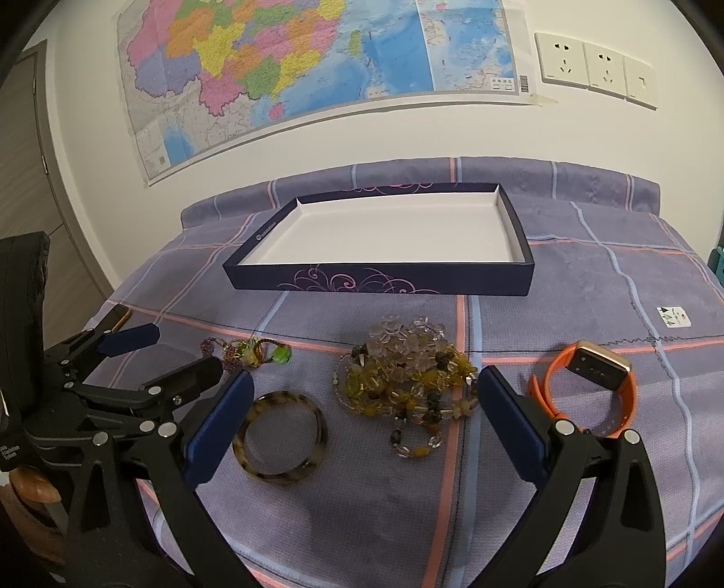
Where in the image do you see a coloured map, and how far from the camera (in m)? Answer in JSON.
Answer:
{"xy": [316, 59], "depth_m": 0.335}

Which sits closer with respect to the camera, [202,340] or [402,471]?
[402,471]

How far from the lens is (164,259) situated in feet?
1.353

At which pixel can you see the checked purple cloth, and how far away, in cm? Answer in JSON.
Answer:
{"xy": [362, 520], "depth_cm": 10.1}

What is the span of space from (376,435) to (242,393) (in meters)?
0.082

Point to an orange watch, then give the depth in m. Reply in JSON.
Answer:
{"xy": [588, 389], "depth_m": 0.122}

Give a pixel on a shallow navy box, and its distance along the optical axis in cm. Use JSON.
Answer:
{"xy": [384, 276], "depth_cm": 22.4}

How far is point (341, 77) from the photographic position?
1.154ft

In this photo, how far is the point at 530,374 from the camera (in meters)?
0.146

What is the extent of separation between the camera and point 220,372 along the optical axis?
146 millimetres

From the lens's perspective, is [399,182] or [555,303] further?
[399,182]

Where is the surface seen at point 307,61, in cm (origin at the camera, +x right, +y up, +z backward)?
(-9.5, 38.5, -33.9)

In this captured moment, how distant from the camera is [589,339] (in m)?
0.149

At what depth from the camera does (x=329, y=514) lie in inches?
4.17

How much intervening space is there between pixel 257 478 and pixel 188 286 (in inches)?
11.41

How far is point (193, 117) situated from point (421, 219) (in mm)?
555

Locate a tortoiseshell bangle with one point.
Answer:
(279, 437)

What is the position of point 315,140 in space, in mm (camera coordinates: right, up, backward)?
(-88, 270, -439)

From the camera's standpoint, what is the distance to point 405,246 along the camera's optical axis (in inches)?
11.25

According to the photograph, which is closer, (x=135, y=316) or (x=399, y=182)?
(x=135, y=316)

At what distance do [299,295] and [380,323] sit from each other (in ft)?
0.323

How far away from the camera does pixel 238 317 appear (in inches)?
9.84
